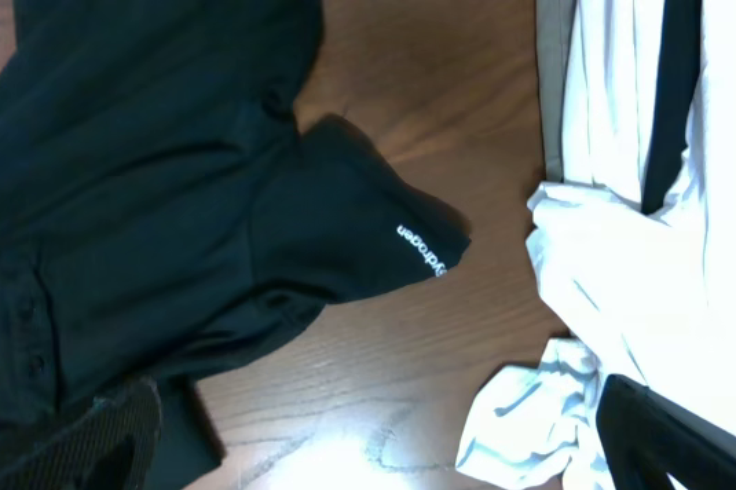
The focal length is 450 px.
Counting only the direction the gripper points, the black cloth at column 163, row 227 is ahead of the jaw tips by 25.1cm.
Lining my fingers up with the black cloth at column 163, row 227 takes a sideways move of 17.0cm left.
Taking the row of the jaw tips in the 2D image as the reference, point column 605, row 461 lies below it.
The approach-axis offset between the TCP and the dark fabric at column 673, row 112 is 25.2cm.
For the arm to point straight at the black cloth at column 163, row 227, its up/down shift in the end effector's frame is 6.1cm down.
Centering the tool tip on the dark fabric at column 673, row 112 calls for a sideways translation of 20.7cm right.
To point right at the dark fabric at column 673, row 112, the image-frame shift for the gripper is up.
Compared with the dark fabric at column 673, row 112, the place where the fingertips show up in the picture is lower.
